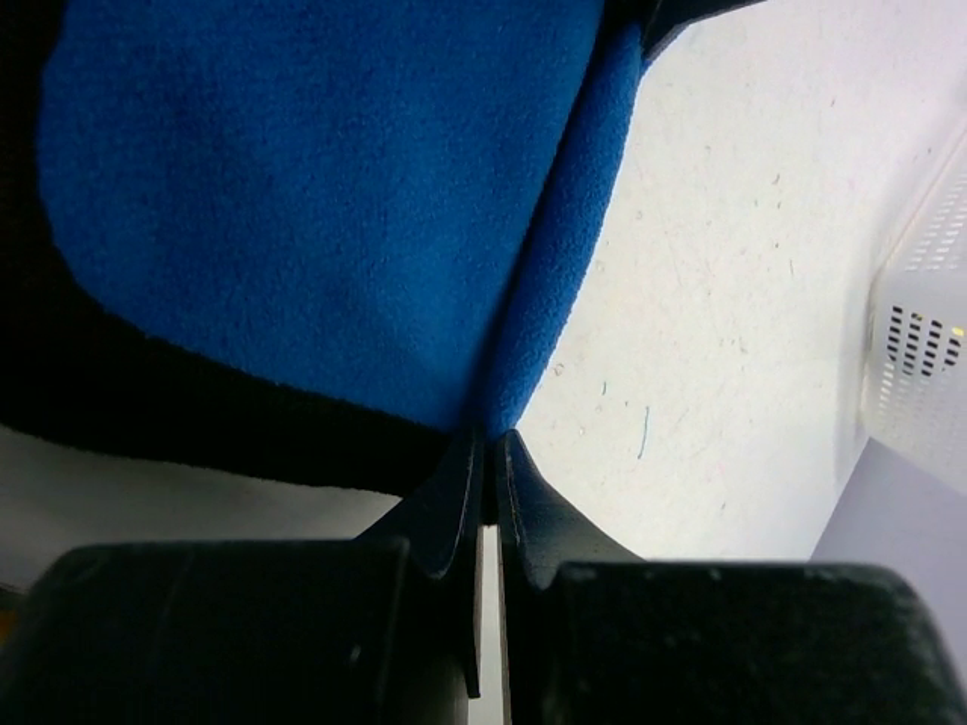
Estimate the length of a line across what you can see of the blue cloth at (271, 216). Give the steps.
Physical span ≈ 11.4 cm
Opposite edges: (49, 216), (602, 216)
Apparent span = 602 − 49 = 553 px
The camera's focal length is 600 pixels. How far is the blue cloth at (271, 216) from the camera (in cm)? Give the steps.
Depth = focal length × physical span ÷ apparent span = 600 × 11.4 ÷ 553 = 12.4 cm
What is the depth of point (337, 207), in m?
0.114
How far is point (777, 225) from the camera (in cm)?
28.8
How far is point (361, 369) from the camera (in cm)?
12.6
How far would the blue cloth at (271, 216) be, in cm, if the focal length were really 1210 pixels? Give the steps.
Depth = focal length × physical span ÷ apparent span = 1210 × 11.4 ÷ 553 = 24.9 cm
